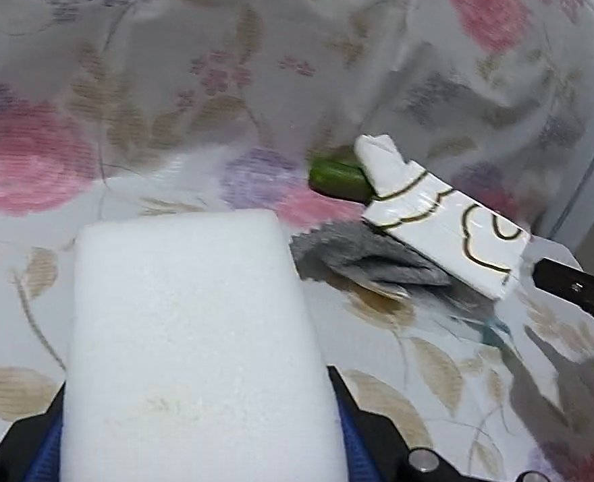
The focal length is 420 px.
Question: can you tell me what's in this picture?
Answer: a big white foam-like block is in front on a flowery covering, with a grey cloth, a white item with dark curvy lines and something green behind it, and black gripper parts at the edges.

Question: Estimate the distance from the camera to the foam block seen at [196, 377]. Answer in centimeters. Number only.
Answer: 9.3

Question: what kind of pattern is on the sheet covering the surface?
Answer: it has a floral pattern with pink and purple flowers and tan leaves.

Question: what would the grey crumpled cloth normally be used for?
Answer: a cloth like that is normally used for wiping or cleaning things.

